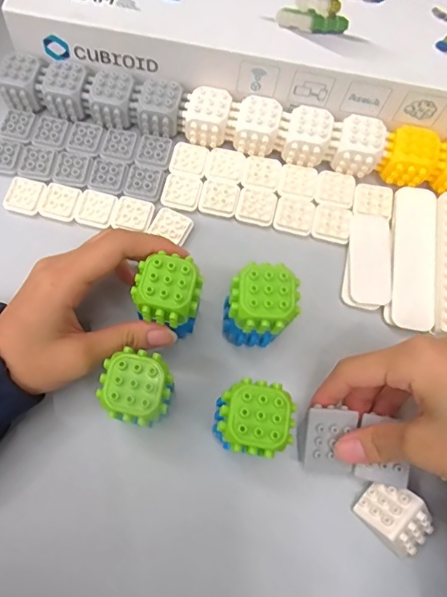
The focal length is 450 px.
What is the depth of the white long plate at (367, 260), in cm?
32.0
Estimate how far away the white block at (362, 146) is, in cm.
33.1
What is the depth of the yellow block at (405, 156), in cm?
32.9
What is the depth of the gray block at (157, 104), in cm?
34.5
